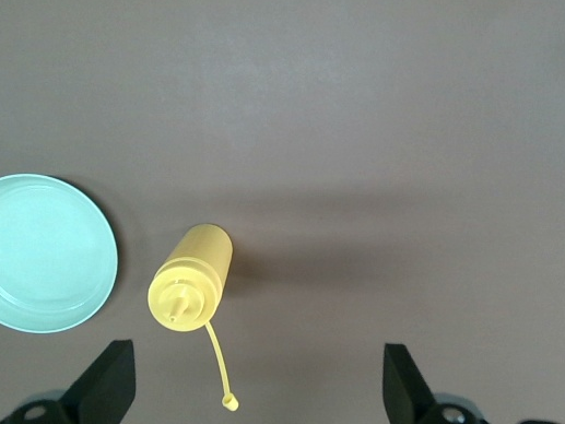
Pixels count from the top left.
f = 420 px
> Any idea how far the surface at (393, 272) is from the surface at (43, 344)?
46.8 cm
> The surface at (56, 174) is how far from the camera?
Approximately 51.7 cm.
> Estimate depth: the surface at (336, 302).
Roughly 55.1 cm from the viewpoint.
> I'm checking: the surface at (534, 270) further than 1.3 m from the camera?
No.
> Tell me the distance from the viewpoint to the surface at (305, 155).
51.3 cm from the camera.
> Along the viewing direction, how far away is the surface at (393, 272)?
Its depth is about 54.4 cm.
